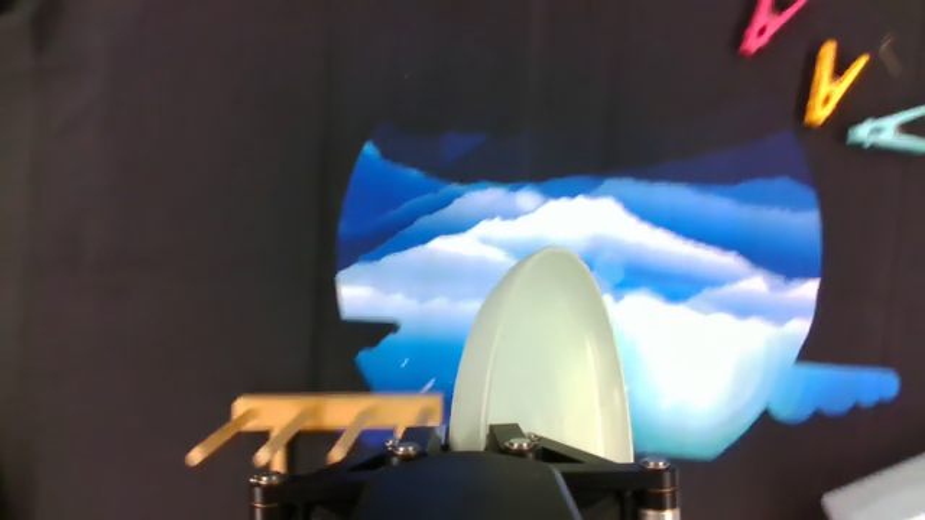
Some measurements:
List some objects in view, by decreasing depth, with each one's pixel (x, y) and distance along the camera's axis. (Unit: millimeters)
- wooden rack: [281, 416], 489 mm
- orange clothespin: [827, 90], 472 mm
- light blue clothespin: [886, 133], 471 mm

